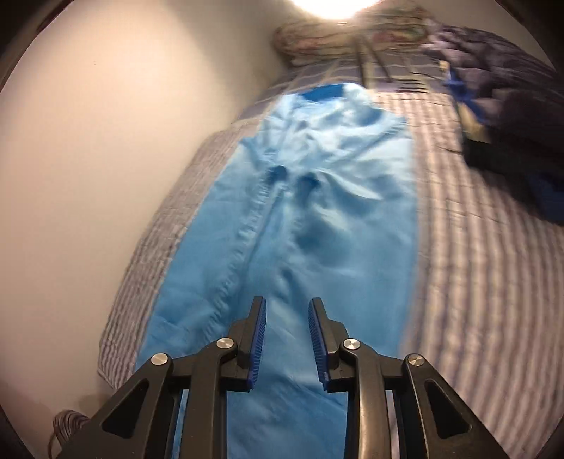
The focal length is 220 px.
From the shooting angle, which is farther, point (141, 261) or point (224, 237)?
point (141, 261)

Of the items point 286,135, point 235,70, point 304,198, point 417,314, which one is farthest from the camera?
point 235,70

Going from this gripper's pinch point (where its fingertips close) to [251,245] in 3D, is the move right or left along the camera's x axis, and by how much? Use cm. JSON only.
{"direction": "left", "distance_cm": 4.2}

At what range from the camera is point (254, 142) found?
0.412 m

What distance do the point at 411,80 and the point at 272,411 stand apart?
68.8 cm

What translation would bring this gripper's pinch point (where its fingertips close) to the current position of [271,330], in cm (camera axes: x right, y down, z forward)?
(-1.4, 5.4, 9.2)

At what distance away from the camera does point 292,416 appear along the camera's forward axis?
0.543 feet

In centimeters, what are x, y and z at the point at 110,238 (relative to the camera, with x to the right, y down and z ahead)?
(-40.7, -1.5, 39.6)

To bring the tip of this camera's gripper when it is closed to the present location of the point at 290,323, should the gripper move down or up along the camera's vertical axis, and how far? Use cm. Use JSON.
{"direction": "down", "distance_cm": 4.5}

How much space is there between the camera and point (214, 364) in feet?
0.215

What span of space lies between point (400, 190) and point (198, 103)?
0.671m

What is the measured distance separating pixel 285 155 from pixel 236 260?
7.96 inches

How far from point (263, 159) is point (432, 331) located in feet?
1.169

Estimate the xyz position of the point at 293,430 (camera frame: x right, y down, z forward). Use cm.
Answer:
(1.0, 18.1, 15.7)

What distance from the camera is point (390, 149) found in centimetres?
28.4

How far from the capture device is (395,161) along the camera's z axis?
10.68 inches

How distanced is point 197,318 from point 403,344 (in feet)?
0.816

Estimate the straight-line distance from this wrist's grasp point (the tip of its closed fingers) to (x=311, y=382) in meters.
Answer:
0.110

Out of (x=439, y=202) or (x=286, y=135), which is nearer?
(x=439, y=202)

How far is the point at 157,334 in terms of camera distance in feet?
0.890

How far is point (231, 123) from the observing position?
713mm

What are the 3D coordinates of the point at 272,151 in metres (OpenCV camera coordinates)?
(-0.020, -0.171, 0.377)

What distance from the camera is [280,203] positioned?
301mm

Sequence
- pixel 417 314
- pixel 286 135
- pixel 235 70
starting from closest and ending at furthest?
pixel 417 314 → pixel 286 135 → pixel 235 70

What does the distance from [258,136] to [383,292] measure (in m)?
0.384

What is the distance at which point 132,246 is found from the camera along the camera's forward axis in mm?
449

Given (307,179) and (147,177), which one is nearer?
(307,179)
